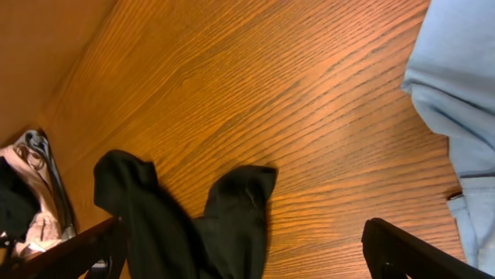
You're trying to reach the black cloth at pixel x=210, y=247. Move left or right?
left
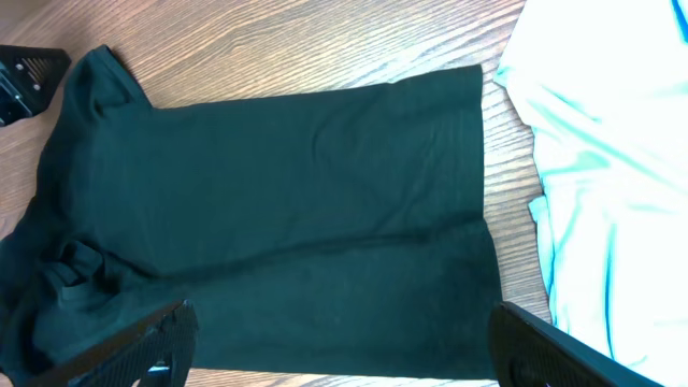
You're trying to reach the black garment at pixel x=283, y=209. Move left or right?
left
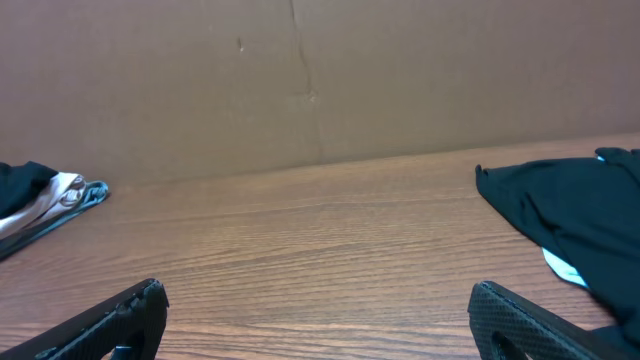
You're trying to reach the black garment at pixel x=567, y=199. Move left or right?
right
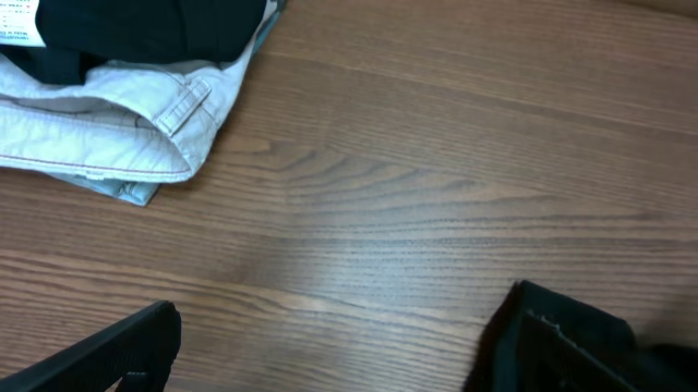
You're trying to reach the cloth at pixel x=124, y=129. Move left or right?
left
